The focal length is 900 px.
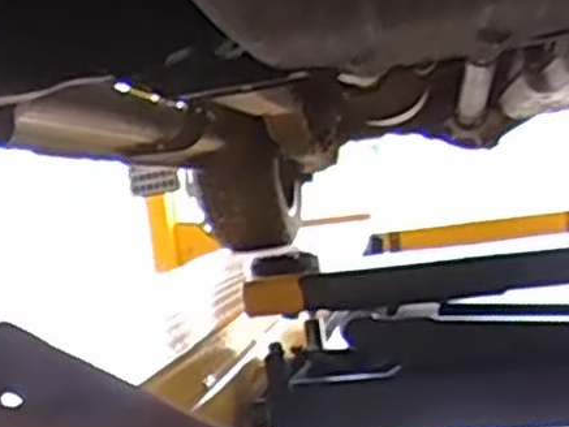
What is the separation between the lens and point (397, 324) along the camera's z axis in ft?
4.15

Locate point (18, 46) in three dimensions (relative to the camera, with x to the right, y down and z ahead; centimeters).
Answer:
(-18.9, -11.7, 63.6)

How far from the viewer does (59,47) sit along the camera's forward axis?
63.6 cm

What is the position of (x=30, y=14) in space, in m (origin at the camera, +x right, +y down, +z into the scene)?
(-0.174, -0.134, 0.617)

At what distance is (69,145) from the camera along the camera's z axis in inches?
72.43

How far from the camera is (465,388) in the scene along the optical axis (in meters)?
1.18

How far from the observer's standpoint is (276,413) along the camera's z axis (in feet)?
4.07

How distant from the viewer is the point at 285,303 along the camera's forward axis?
127.0cm

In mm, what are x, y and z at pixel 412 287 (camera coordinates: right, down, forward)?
(183, 110, 1316)

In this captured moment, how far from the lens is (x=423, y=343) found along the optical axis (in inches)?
48.96

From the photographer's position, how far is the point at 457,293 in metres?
1.30

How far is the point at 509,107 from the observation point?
254.1 centimetres
